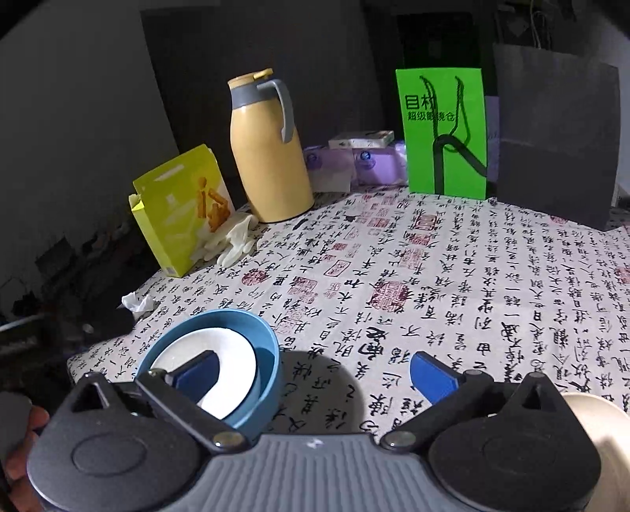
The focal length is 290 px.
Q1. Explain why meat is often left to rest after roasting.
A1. Resting lets the juices settle back through the meat, so less is lost when it is carved.

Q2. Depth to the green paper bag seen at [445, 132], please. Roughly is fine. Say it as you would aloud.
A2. Nineteen inches

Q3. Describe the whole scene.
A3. A gripper with dark fingers and blue tips reaches over a table covered in a white cloth printed with black and red Chinese-style characters. Dishes sit near the gripper, while a jug, a packet, purple packs and paper bags stand toward the back. The surroundings behind the table are dark and grey.

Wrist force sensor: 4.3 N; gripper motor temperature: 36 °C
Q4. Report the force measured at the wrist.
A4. The wrist force sensor reads 4.3 N.

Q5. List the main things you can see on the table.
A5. There is a jug, a yellow-green packet, paper bags, purple packs, a small box, a blue bowl with a white dish in it, crumpled white tissue or plastic, and part of a pale round dish.

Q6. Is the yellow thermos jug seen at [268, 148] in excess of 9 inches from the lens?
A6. Yep

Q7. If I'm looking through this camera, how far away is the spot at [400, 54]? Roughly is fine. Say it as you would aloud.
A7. One hundred twenty-four inches

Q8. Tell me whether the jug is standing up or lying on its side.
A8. Standing upright.

